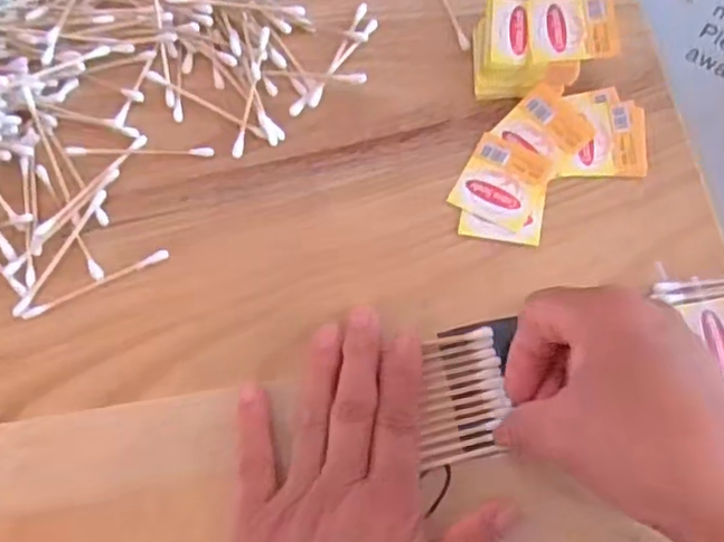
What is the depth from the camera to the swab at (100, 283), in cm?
33.6
